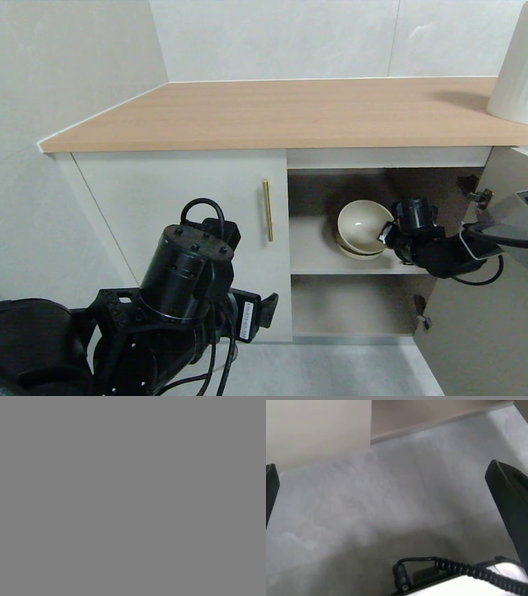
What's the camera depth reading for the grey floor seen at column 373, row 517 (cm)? 73.0
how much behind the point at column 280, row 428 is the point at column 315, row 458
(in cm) 17.3
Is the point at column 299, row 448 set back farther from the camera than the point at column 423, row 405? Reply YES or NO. NO
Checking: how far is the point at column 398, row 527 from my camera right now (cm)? 73.5
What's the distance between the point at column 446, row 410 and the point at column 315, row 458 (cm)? 31.8
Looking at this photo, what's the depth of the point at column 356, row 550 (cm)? 71.1
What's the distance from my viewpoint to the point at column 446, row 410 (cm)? 66.2
